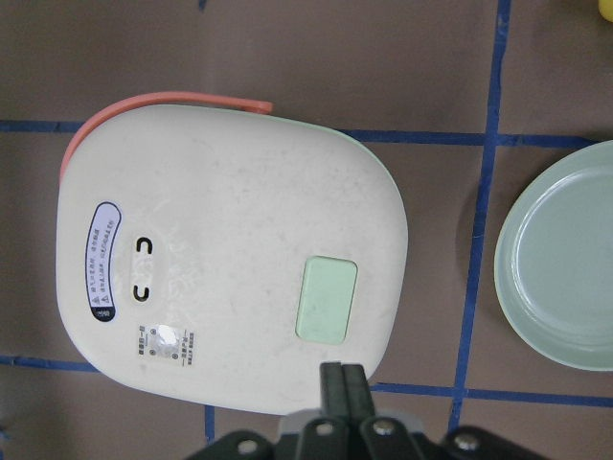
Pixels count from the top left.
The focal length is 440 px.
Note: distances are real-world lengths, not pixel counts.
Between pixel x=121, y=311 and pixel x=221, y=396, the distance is 7.0 cm.
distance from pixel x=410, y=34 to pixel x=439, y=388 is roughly 32.3 cm
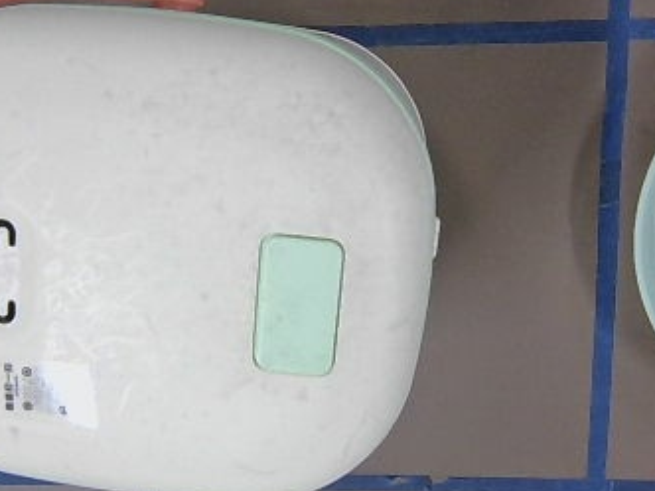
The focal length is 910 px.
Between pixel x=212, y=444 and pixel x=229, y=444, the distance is 0.6 cm.
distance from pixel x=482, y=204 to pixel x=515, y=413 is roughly 11.4 cm
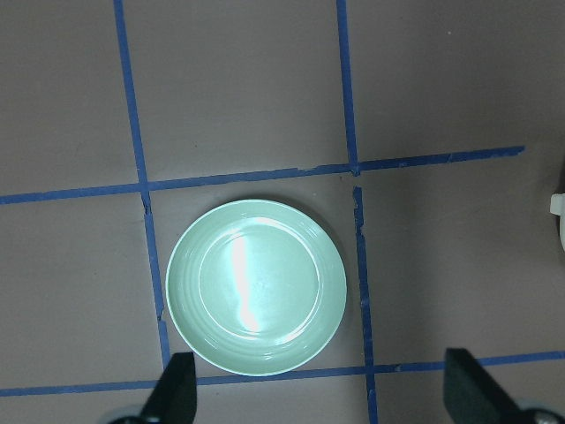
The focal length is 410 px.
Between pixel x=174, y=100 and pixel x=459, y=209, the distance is 34.4 cm.
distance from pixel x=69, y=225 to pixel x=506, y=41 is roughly 53.3 cm
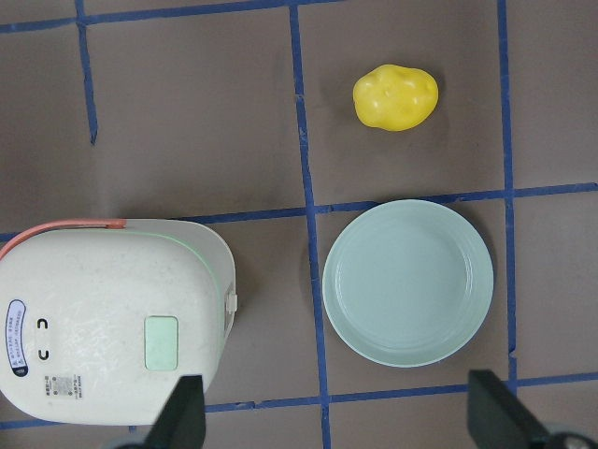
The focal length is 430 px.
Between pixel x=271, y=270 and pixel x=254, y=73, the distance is 23.2 cm.
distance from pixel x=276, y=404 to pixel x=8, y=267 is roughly 34.5 cm
